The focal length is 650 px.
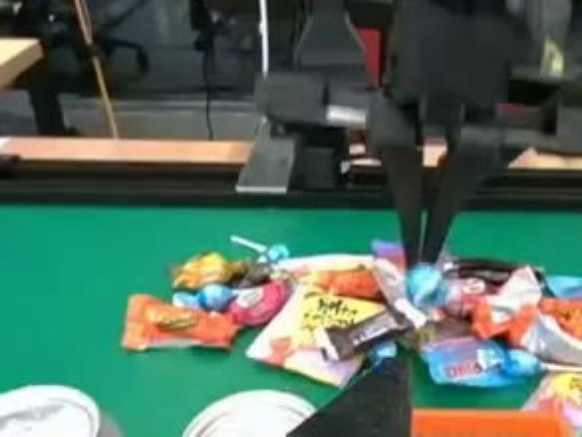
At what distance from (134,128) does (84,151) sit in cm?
230.5

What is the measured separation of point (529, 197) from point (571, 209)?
47 mm

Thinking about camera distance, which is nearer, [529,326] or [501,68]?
[501,68]

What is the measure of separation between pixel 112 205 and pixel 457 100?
1.527ft

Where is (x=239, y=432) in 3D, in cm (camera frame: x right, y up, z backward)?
(-1.9, -8.0, -24.4)

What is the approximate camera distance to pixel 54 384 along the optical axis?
1.505 feet

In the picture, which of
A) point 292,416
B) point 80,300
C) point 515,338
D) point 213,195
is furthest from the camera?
point 213,195

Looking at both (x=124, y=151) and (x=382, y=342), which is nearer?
(x=382, y=342)

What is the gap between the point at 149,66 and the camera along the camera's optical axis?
369.7 cm

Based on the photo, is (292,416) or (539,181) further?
(539,181)

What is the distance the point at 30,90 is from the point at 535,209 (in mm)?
1982

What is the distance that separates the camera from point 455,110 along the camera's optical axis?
0.975ft

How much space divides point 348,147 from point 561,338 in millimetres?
320

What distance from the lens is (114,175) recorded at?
0.721 metres

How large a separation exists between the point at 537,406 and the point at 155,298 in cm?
28.7

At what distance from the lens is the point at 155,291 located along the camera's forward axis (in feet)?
1.797

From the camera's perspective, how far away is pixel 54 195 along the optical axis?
2.265 feet

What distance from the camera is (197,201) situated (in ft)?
2.213

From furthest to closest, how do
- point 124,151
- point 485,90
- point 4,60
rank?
1. point 4,60
2. point 124,151
3. point 485,90

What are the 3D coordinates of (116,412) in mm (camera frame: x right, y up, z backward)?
(-109, -125, -430)

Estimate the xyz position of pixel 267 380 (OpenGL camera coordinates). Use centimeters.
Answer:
(-1.5, -11.1, -44.6)

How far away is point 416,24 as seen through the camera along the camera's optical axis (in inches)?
11.00

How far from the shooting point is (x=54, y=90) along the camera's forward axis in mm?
2301
